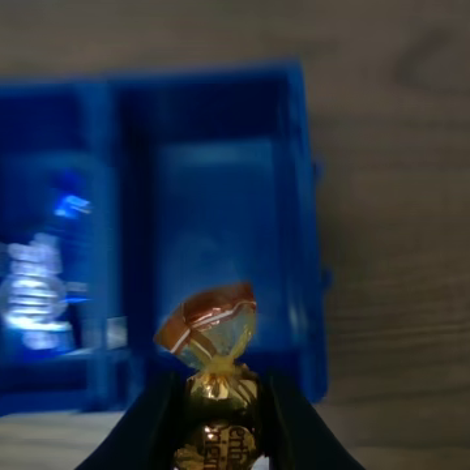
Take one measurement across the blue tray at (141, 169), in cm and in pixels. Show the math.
Real size ≈ 16.9 cm
Opposite edges: (54, 84), (71, 409)
Size in the image = √((71 − 54)² + (409 − 84)²) = 325 px
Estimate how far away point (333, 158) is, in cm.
28.3
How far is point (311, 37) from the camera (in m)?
0.296
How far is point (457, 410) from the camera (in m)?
0.259
